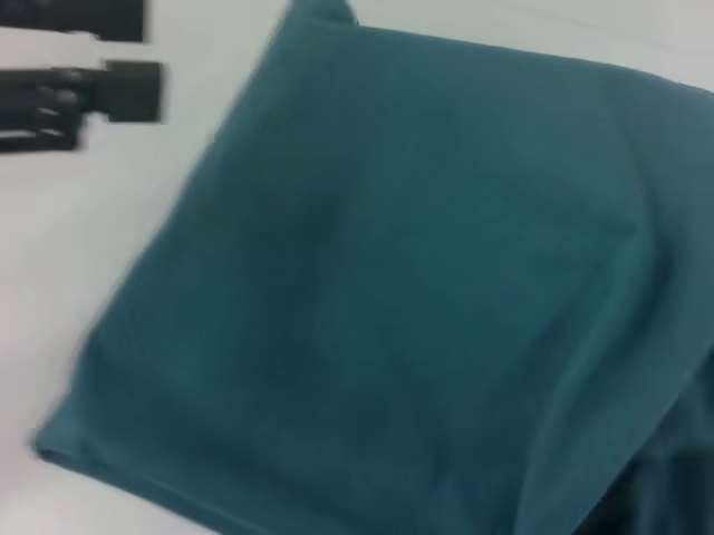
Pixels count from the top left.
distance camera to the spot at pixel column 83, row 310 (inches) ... 12.5
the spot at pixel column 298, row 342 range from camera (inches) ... 11.0
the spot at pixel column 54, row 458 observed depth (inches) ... 10.5
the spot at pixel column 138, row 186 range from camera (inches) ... 14.2
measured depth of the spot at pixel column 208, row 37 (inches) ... 16.8
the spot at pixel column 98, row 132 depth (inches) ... 15.3
